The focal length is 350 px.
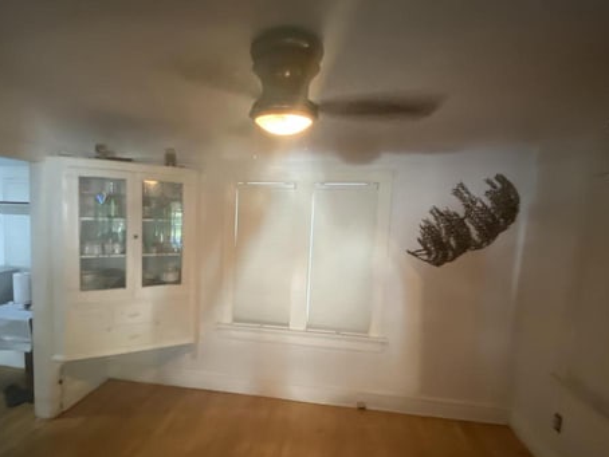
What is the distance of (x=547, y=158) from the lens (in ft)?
8.11

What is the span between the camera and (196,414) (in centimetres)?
250

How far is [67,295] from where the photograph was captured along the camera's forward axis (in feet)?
7.07

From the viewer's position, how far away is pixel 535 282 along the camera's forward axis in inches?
98.7

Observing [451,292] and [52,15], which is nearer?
[52,15]

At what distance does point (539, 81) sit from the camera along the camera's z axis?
137cm

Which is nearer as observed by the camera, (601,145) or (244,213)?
(601,145)

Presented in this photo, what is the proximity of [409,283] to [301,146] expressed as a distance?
1340 millimetres

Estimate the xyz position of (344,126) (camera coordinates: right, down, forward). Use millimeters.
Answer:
(193, -530, 1901)

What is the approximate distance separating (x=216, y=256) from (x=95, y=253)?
36.1 inches

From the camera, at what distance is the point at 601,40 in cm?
109

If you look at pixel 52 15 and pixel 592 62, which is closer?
pixel 52 15

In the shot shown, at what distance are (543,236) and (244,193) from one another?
2.14 m

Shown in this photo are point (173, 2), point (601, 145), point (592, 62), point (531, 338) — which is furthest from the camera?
point (531, 338)

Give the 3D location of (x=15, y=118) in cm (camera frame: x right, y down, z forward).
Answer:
(-158, -59, 178)

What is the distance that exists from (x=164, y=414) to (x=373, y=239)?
6.89ft

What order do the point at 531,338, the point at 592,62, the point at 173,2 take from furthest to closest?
the point at 531,338 → the point at 592,62 → the point at 173,2

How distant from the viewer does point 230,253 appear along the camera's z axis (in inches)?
113

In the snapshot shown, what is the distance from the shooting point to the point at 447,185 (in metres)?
2.72

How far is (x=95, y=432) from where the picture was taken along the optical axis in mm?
2175

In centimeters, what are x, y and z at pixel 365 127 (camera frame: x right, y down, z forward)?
(31, -53, 194)

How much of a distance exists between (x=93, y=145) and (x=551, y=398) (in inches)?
138

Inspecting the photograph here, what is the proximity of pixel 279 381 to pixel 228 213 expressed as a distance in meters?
1.47
